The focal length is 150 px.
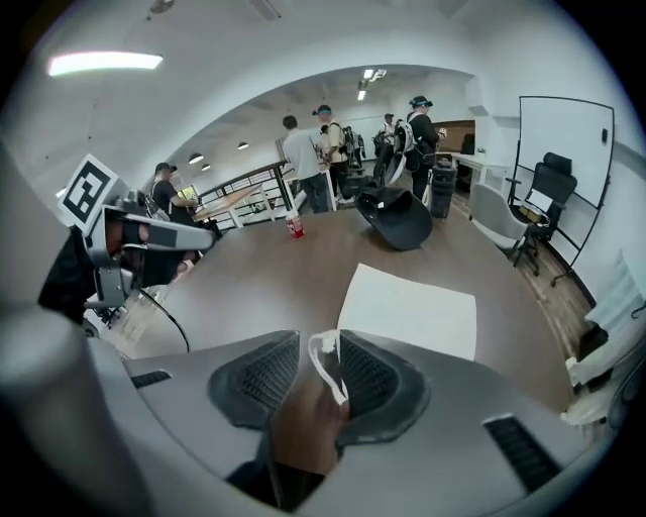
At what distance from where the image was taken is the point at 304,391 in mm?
194

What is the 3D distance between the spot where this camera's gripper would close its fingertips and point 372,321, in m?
0.205

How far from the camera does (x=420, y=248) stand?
1.258 feet

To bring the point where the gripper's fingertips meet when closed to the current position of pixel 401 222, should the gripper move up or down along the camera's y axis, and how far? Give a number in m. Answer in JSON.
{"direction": "up", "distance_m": 0.156}

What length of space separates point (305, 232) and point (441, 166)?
54.9 centimetres

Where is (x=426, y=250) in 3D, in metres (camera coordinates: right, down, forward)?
(0.290, -0.011, 0.372)

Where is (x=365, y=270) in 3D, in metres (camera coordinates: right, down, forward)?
(0.112, 0.038, 0.375)

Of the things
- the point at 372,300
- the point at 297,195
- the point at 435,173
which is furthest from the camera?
the point at 297,195

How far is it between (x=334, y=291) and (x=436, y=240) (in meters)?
0.342

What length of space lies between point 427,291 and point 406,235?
18.1 centimetres

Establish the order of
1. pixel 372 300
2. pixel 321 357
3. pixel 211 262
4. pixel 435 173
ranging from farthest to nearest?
pixel 211 262, pixel 435 173, pixel 372 300, pixel 321 357

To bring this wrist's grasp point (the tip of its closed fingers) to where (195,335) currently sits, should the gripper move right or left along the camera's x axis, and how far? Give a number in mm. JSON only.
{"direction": "left", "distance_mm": 331}

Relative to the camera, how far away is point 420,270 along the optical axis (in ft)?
1.084

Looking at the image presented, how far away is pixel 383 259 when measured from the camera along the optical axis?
1.278 feet

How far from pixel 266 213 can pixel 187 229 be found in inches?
126.62

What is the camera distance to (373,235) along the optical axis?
479 millimetres

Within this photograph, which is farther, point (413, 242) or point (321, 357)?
point (413, 242)

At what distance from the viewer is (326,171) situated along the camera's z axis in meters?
2.142

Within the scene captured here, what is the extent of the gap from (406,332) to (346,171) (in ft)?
8.241

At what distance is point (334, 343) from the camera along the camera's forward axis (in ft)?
0.808

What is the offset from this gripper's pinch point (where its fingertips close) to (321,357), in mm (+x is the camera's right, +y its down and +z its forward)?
(7, 123, 125)

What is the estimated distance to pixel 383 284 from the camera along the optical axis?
0.328 metres

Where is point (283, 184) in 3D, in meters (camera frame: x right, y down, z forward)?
(-0.678, -1.257, 2.519)

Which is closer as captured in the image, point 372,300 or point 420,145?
point 372,300

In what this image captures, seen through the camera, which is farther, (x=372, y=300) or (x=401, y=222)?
(x=401, y=222)

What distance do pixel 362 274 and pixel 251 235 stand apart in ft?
1.891

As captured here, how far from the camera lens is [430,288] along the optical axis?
28.5 centimetres
